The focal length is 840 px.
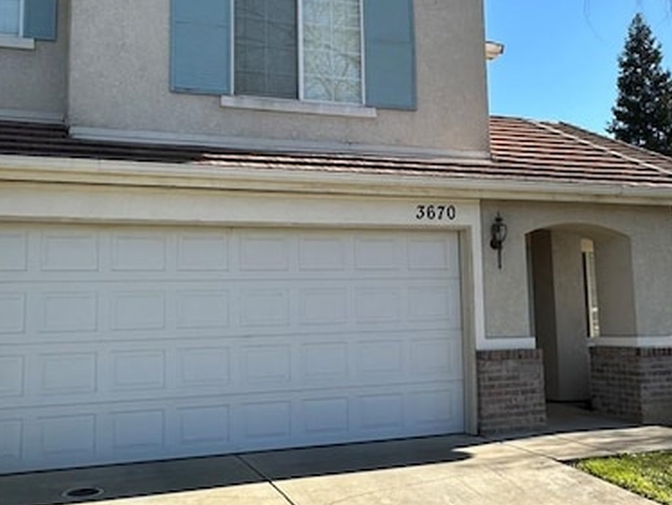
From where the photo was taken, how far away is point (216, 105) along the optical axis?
33.5 ft

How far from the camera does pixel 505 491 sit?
25.1 ft

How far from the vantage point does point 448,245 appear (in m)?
10.7

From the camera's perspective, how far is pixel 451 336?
34.8 feet

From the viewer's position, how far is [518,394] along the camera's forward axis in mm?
10588

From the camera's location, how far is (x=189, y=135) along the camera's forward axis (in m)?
10.0

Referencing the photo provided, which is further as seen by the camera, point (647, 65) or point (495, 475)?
point (647, 65)

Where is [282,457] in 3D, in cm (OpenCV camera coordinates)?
(-56, 219, 923)

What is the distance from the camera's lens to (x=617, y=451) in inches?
362

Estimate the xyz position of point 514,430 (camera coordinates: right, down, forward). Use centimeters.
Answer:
(221, 219, 1050)

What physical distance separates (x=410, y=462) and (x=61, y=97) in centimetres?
597

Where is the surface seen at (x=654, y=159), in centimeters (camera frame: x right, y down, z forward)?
(628, -184, 1630)

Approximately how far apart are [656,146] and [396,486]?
1557 inches

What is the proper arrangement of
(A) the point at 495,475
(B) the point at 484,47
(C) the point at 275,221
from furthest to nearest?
(B) the point at 484,47 > (C) the point at 275,221 > (A) the point at 495,475

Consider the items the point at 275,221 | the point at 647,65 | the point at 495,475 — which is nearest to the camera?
the point at 495,475

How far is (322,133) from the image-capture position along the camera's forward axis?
10686mm

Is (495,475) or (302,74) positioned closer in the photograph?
(495,475)

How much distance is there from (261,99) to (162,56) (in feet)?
4.23

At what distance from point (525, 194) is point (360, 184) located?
2.27 metres

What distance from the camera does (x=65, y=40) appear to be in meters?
10.3

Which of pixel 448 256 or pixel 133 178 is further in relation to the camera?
pixel 448 256

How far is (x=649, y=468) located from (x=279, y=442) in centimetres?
396

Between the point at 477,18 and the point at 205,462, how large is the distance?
6.95 m
